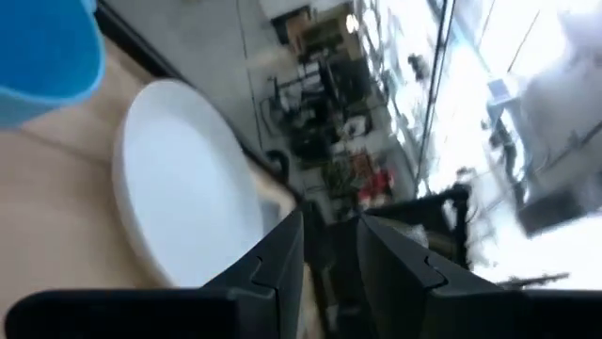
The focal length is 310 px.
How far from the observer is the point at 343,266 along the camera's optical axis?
1162 millimetres

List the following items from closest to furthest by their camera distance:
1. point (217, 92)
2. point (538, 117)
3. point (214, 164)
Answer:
point (214, 164) < point (217, 92) < point (538, 117)

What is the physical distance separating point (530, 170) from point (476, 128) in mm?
709

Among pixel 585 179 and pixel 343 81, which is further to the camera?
pixel 343 81

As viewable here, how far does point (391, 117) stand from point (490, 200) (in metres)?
1.521

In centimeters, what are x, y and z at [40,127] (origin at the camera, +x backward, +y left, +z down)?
(-21.0, 18.3, -3.1)

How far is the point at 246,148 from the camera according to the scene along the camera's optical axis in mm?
555

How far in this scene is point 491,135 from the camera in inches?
134.96

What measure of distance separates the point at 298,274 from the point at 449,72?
4156 mm

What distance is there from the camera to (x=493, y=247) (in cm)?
367.9

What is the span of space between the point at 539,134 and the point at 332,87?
218.2 cm

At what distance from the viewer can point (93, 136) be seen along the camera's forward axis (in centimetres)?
25.0

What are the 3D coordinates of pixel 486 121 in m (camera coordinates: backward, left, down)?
(-3.440, -2.085, -0.577)

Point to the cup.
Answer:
(47, 47)

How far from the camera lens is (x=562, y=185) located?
287.7 cm

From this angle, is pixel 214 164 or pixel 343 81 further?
pixel 343 81

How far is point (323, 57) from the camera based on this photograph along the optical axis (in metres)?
3.741

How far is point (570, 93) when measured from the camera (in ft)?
8.708
